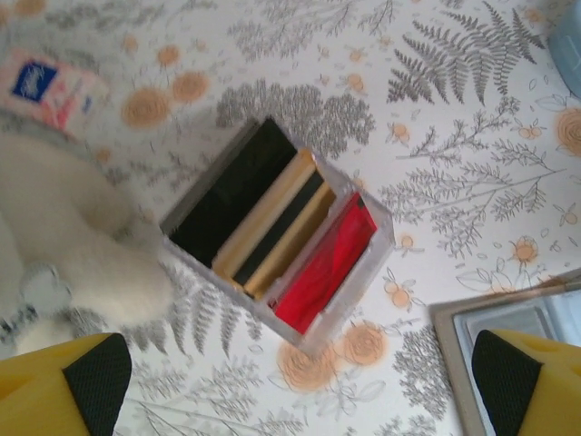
<question>How far away does the card holder at [308, 233] sit from the point where this was shot, in mm? Digits only.</question>
<answer>230</answer>
<question>Pixel [113, 374]: more than 130 mm from the lens or not? Write 1 for yes and 0 for no.</question>
<answer>0</answer>
<question>From where the camera stands, is pixel [90, 189] or pixel [205, 173] closer?</question>
<answer>pixel [205, 173]</answer>
<question>Say the depth of pixel [357, 214]. Answer in mm. Digits only.</question>
<answer>227</answer>
<question>Report the point-to-point distance between pixel [357, 214] and the card holder at [308, 233]. Answer in mm. Digits only.</question>
<answer>34</answer>
<question>checking depth order, pixel [306, 420] or pixel [348, 31] nearer the camera?</question>
<answer>pixel [306, 420]</answer>
